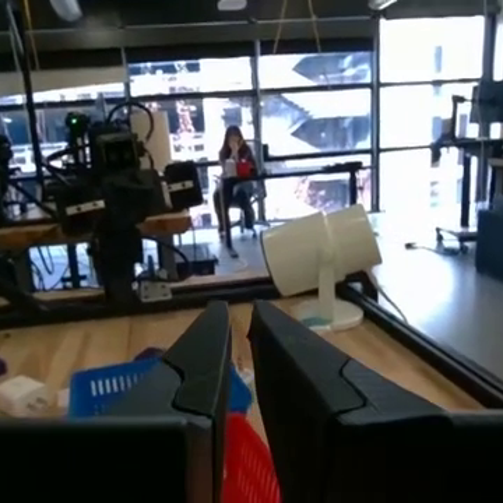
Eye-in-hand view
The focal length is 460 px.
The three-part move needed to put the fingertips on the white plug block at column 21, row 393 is 20.6 cm to the left, 25.9 cm down and 30.0 cm forward.
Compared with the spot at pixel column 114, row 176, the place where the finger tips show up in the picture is lower.
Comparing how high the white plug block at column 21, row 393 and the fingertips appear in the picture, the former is lower.
